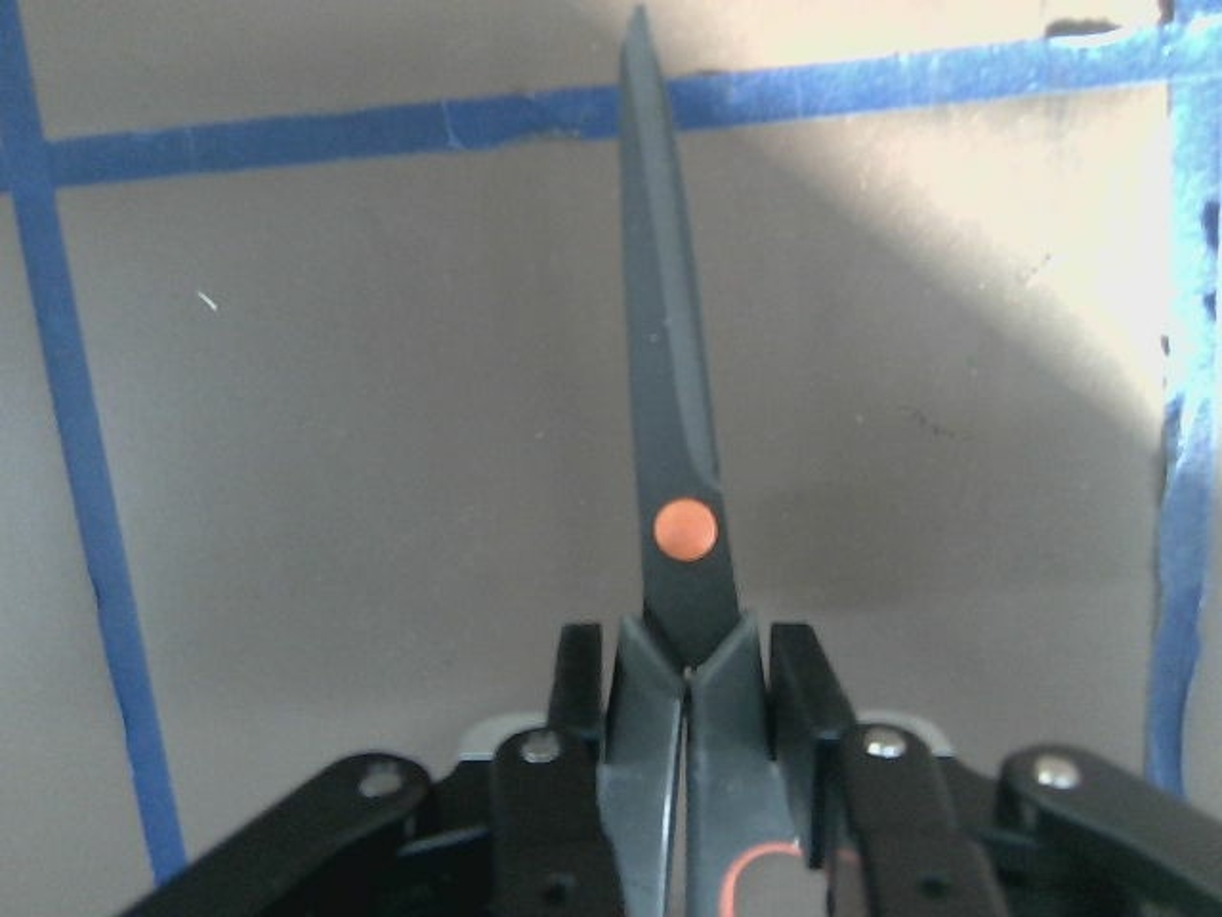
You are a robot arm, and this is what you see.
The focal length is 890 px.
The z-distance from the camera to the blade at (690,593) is 14 cm.
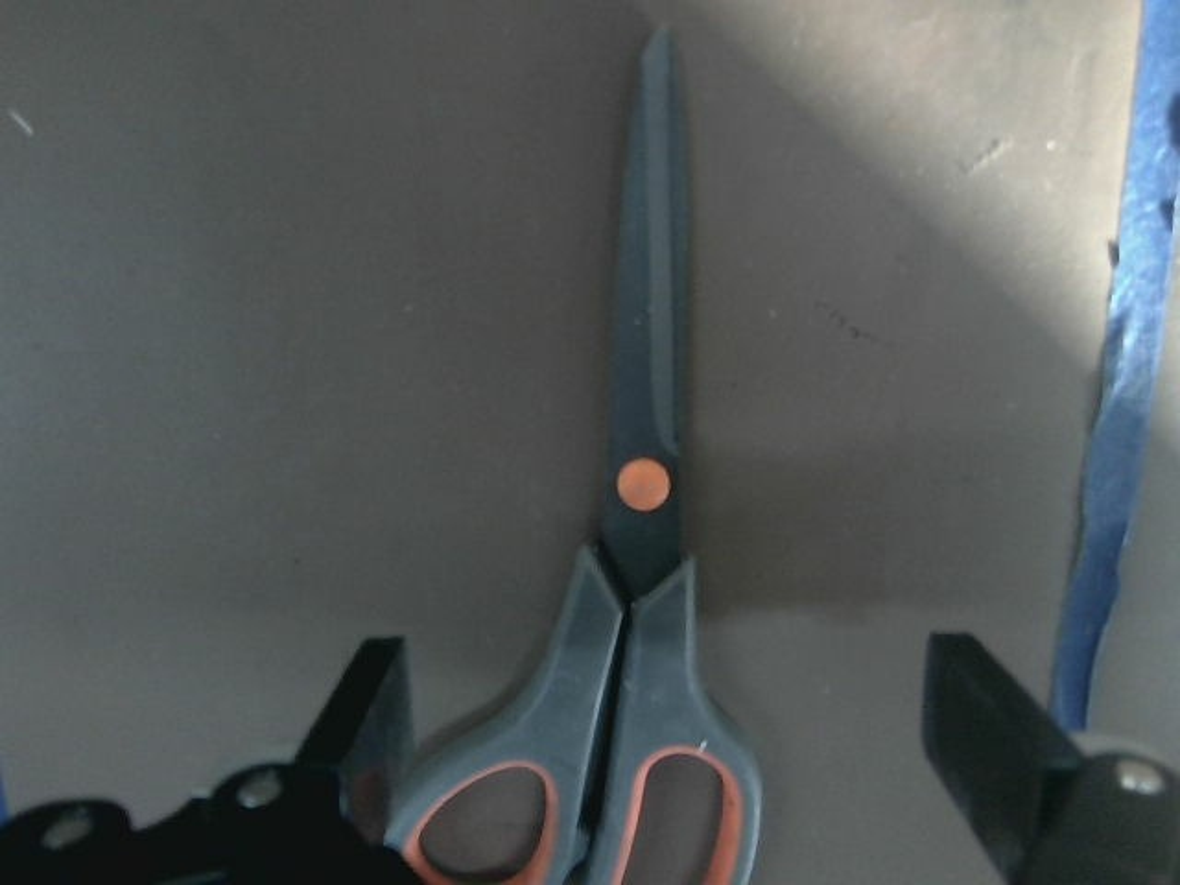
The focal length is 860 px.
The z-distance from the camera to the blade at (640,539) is 17 cm.
